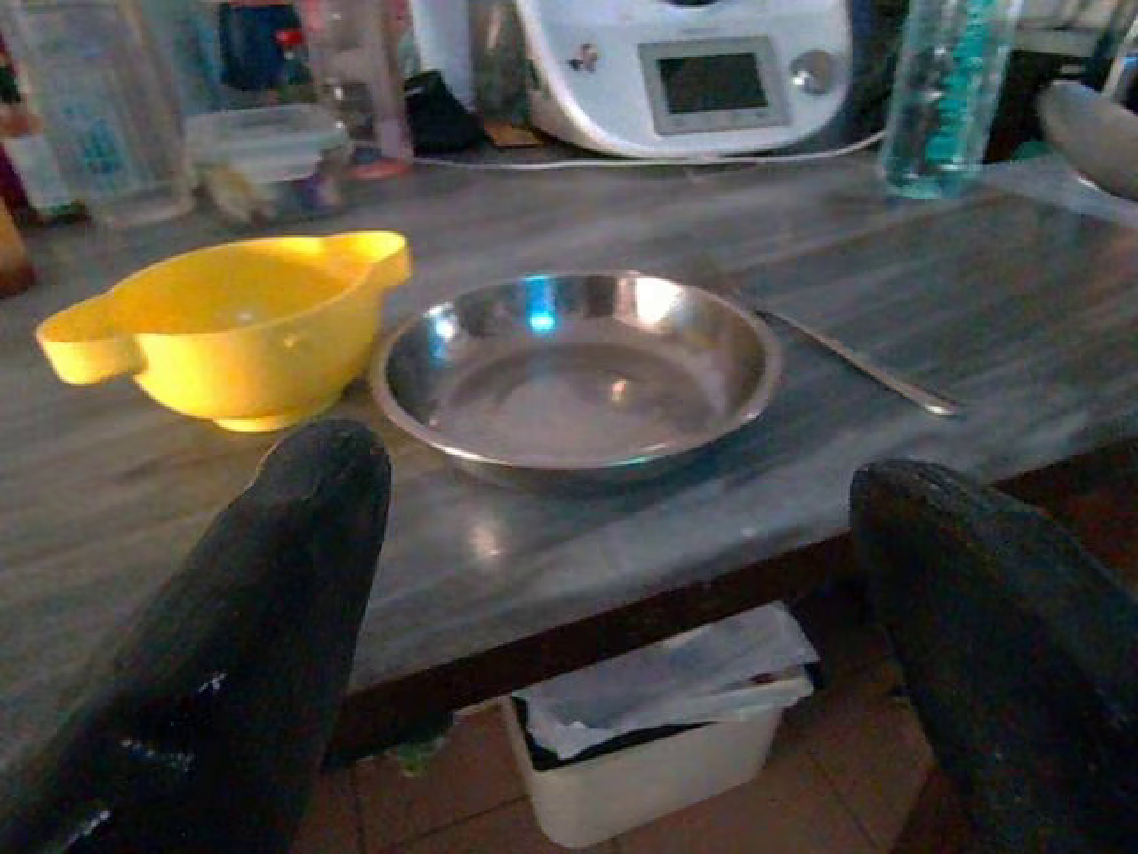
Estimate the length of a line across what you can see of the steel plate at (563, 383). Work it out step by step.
Actual span: about 14.9 cm
Edge pixels: (370, 388), (778, 378)
Apparent span = sqrt((778 - 370)^2 + (388 - 378)^2) = 408 px
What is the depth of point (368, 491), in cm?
9.1
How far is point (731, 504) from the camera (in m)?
0.25
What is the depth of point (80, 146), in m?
0.53
